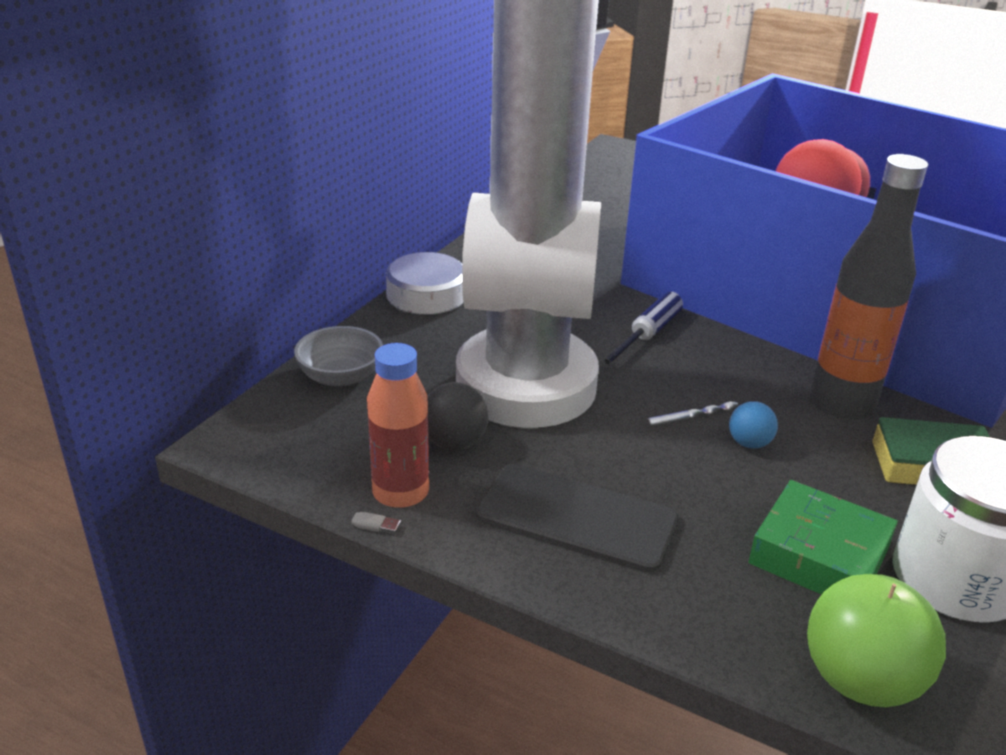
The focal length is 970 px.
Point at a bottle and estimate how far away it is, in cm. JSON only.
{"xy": [870, 299], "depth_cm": 80.6}
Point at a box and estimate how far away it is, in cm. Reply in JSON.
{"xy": [820, 538], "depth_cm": 69.7}
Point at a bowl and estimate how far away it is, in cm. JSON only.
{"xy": [338, 355], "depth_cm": 92.3}
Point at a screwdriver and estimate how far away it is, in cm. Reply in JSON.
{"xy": [650, 321], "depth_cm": 96.2}
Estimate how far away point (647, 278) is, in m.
1.048
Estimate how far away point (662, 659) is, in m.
0.637
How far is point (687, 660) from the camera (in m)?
0.637
